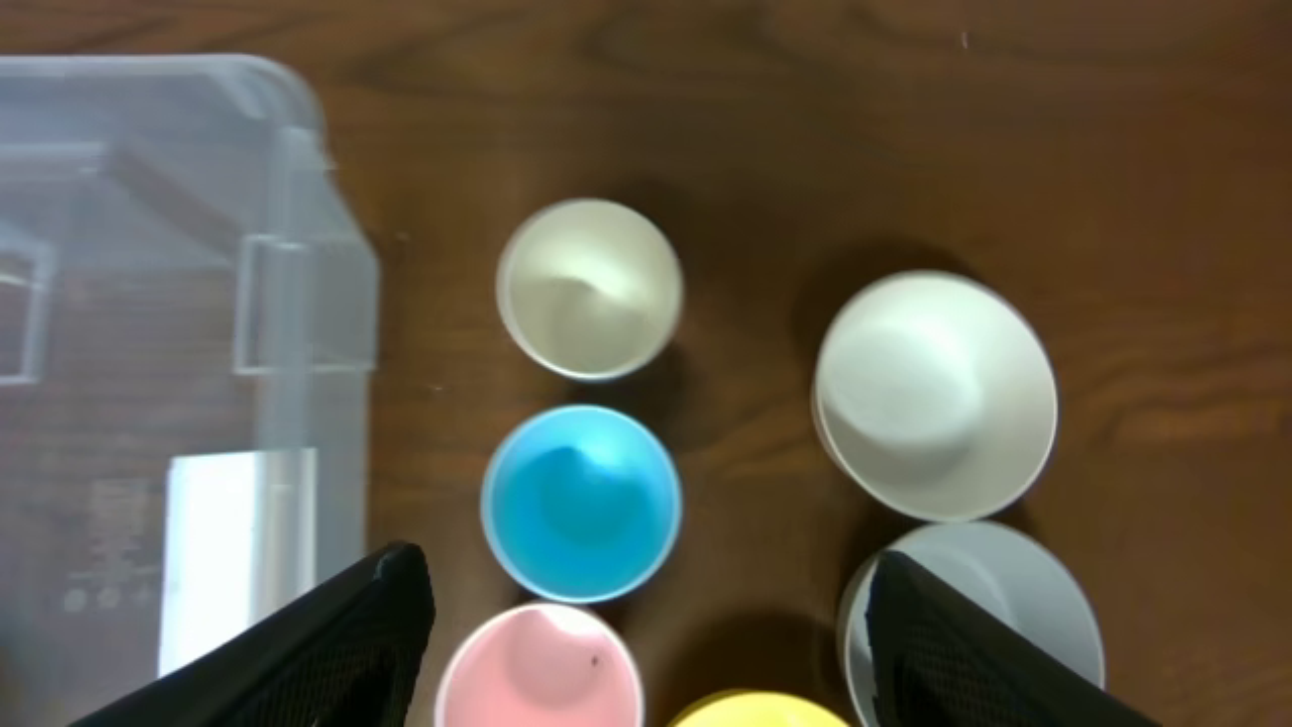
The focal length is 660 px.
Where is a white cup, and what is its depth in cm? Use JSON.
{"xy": [590, 271], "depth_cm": 33.2}
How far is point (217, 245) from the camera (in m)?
0.35
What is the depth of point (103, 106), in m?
0.24
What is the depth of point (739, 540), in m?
0.34
